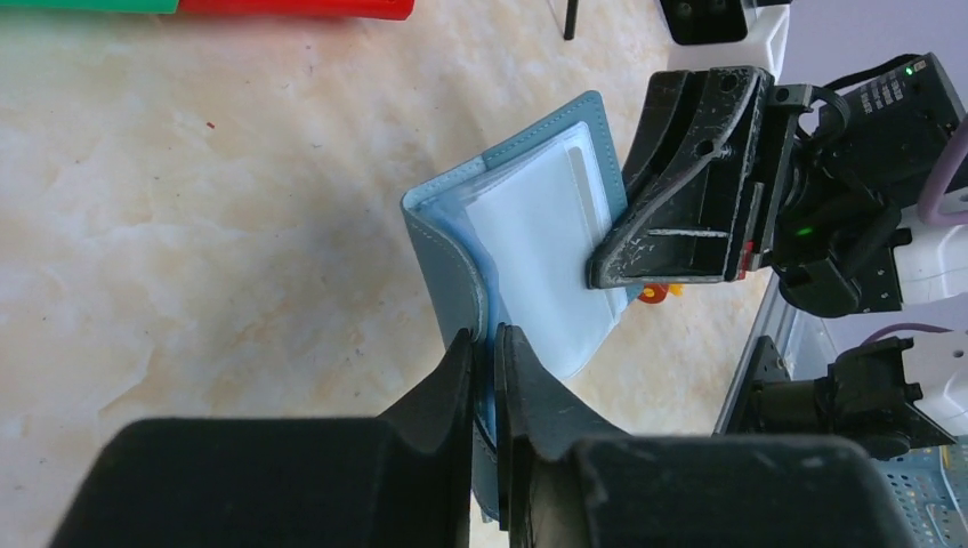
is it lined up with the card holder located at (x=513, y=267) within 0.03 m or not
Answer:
yes
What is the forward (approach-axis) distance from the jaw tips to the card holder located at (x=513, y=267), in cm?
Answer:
about 3.8 cm
